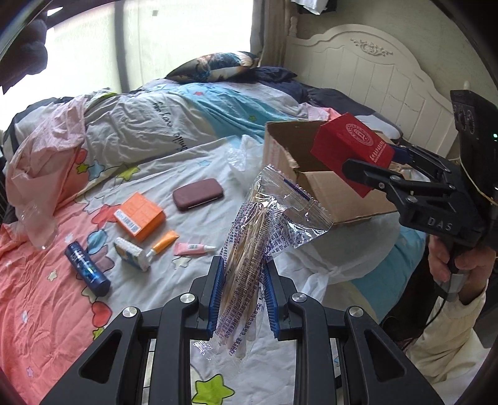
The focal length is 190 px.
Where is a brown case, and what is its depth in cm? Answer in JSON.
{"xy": [198, 193], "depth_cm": 39.6}
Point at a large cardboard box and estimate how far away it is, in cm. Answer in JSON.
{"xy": [288, 141], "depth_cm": 37.0}
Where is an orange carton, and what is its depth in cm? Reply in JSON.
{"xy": [139, 215], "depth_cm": 33.2}
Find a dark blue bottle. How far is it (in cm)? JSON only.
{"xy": [94, 277], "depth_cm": 23.7}
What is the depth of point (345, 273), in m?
0.276
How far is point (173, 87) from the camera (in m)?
0.643
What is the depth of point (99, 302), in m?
0.236
